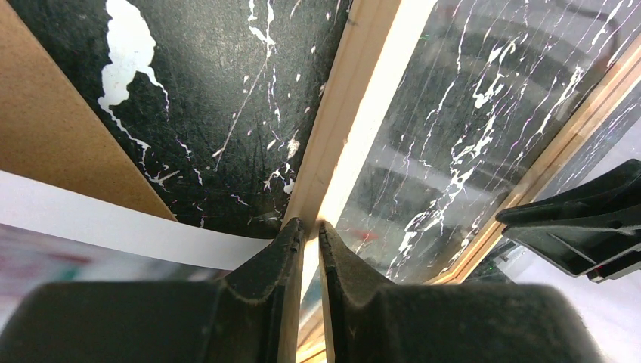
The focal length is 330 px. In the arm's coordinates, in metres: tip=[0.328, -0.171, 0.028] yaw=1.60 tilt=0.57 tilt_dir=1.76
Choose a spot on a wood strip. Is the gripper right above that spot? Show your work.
Wood strip: at (621, 79)
Spot straight below the gripper: (301, 213)
Error right in the picture ≈ 0.340 m
Error up in the picture ≈ -0.023 m (measured in the arm's xy plane; from this camera angle, the point appears above the landing spot)
Picture right, in the arm's axes = (cos(yaw), sin(yaw)) = (cos(1.60), sin(1.60)) = (-0.029, 1.000)
Picture up, in the arm's axes = (-sin(yaw), cos(yaw)) = (-1.000, -0.029)
Move = error right * picture right + error up * picture up = 0.340 * (-0.029, 1.000) + (-0.023) * (-1.000, -0.029) = (0.013, 0.341) m
New position = tip + move = (0.328, -0.171) + (0.013, 0.341) = (0.341, 0.170) m
Distance to move = sqrt(0.013^2 + 0.341^2) = 0.341 m
Lined up (within 0.02 m)? 0.341 >= 0.02, so no
